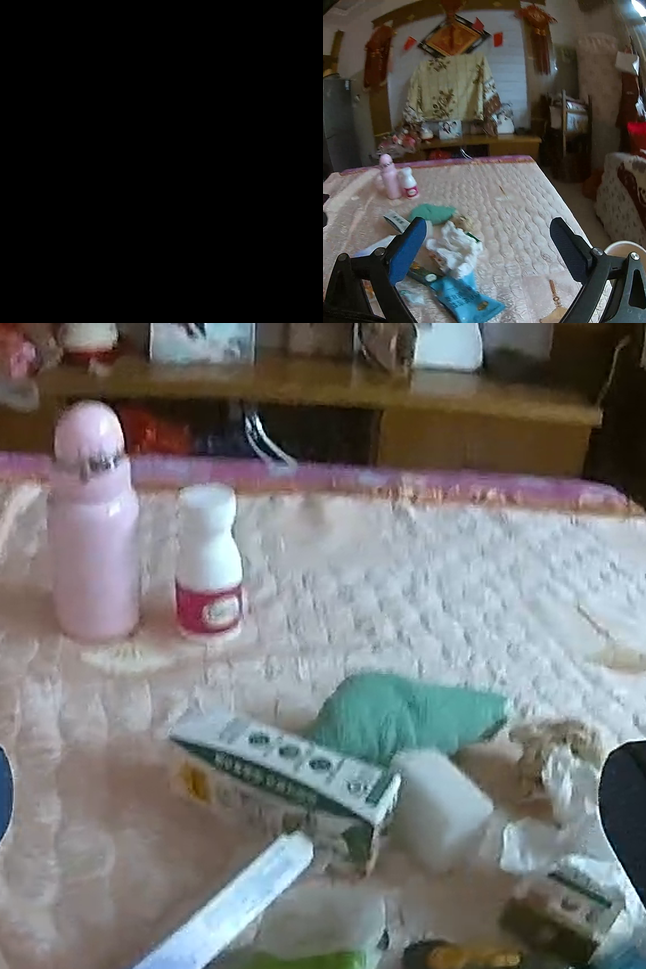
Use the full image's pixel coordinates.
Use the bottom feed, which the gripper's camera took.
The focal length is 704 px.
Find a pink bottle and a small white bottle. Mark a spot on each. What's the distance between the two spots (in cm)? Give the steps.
Pink bottle: at (91, 526), depth ~ 46.7 cm
Small white bottle: at (209, 560), depth ~ 49.2 cm
Offset in the image plane ~ 8.2 cm
Depth offset = 49.2 - 46.7 = 2.5 cm
Distance = sqrt(offset in the image plane**2 + depth offset**2) = sqrt(8.2**2 + 2.5**2) = 8.6 cm
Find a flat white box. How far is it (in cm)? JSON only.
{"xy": [220, 925], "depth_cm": 25.6}
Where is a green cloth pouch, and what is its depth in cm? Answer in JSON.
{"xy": [408, 714], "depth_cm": 39.2}
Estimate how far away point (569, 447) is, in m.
1.603
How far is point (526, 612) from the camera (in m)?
0.588
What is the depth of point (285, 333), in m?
1.747
